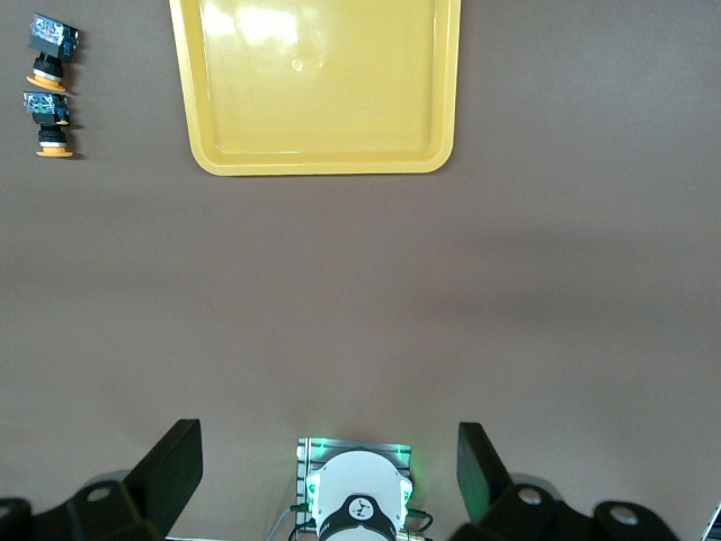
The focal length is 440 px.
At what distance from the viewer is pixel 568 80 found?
21.51 inches

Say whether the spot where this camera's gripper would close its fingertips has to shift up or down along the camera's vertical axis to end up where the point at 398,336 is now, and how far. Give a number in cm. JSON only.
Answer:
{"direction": "down", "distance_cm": 4.0}

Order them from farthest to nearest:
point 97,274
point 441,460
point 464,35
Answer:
point 441,460 → point 97,274 → point 464,35

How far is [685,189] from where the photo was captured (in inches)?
23.30

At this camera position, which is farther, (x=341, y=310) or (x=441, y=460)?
(x=441, y=460)

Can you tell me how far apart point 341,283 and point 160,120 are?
330 millimetres

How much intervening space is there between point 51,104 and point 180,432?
58.6cm

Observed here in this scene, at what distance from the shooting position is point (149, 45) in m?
0.541

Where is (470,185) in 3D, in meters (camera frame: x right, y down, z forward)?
(0.146, -0.119, 0.595)

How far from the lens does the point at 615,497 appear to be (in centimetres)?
79.1

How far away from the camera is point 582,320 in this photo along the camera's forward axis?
0.665 meters

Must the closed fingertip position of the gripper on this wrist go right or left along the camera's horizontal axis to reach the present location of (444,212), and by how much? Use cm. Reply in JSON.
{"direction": "right", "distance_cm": 12.4}

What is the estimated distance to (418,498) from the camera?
0.800 meters

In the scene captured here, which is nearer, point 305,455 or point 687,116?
point 687,116

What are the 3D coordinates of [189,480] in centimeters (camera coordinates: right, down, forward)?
(-5.6, 6.8, 14.0)

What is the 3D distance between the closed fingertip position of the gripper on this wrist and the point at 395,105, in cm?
48.6

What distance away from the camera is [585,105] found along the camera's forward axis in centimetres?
55.6

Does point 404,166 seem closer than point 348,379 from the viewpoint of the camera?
Yes

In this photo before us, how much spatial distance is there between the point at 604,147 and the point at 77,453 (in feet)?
3.245

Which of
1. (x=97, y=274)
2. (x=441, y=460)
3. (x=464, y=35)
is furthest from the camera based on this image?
(x=441, y=460)

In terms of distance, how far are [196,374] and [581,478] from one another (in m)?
0.699

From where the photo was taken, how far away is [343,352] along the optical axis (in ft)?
2.266

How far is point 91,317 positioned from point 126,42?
0.405 metres

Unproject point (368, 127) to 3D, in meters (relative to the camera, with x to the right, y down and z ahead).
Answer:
(0.007, -0.189, 0.571)

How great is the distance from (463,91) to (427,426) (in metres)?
0.527

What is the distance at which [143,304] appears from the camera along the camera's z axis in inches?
26.31

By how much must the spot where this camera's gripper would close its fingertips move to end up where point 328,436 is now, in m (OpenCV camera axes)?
(-0.050, 0.224, 0.587)
